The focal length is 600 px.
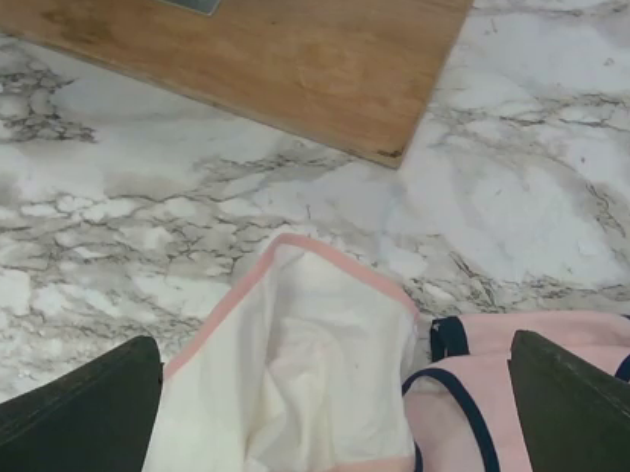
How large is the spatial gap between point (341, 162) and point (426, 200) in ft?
0.207

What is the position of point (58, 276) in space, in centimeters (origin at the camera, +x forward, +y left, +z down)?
(39.1, 16.3, 2.6)

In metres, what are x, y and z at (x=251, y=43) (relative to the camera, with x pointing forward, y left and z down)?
(0.435, 0.044, -0.136)

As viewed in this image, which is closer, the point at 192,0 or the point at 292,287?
the point at 292,287

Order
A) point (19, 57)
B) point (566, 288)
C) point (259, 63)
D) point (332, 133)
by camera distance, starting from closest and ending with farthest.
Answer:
point (566, 288) < point (332, 133) < point (259, 63) < point (19, 57)

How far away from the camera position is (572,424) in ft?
0.330

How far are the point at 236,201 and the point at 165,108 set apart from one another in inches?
3.64

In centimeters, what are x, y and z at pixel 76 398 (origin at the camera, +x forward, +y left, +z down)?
(10.6, 4.2, 2.8)

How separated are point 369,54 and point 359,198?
107 millimetres

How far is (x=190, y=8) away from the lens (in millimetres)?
449

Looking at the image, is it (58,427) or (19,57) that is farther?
(19,57)

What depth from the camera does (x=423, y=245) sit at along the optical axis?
0.377m

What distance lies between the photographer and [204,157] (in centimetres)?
41.6

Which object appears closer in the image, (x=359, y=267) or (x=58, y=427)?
(x=58, y=427)

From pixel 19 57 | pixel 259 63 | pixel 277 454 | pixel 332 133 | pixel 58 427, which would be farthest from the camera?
pixel 19 57

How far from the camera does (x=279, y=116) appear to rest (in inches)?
16.15

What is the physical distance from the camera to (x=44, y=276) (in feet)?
1.286

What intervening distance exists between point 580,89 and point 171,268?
0.305m

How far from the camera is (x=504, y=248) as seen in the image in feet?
1.217

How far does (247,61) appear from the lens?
1.408ft

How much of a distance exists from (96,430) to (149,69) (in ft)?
1.195

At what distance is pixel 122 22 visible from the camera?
452 millimetres

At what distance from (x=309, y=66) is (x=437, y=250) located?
0.158m
